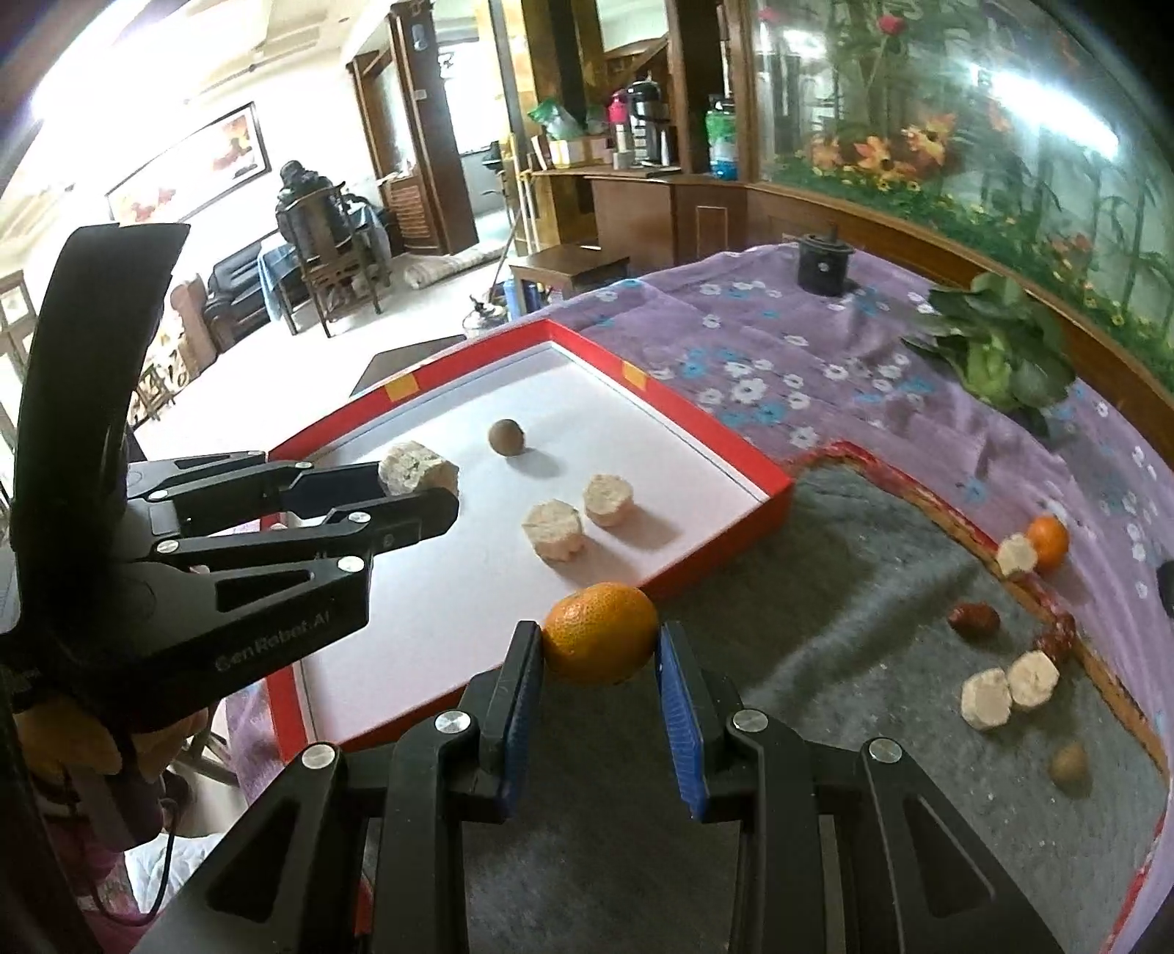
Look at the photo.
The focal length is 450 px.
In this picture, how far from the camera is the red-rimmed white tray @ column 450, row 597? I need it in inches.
8.3 inches
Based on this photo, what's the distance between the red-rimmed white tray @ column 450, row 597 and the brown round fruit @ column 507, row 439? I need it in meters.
0.100 meters
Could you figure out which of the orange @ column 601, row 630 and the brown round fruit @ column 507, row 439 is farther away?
the brown round fruit
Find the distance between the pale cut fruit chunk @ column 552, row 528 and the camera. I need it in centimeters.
20.7 centimeters
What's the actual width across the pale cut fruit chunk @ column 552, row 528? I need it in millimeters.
25 millimeters
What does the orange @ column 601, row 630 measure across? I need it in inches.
1.2 inches
